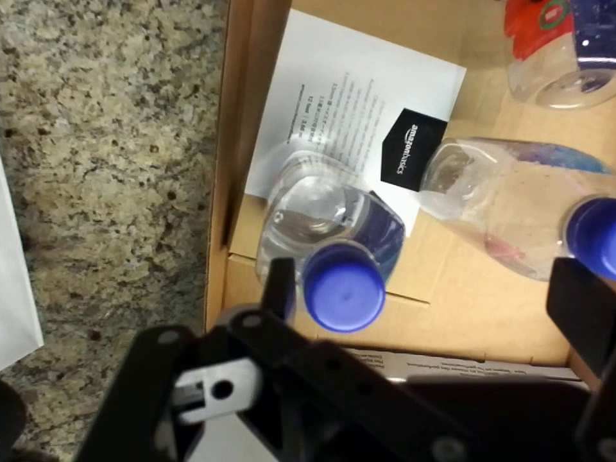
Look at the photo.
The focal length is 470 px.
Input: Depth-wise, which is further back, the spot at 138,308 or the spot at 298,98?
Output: The spot at 138,308
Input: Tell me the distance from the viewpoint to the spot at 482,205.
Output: 23 centimetres
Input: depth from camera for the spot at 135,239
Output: 38 centimetres
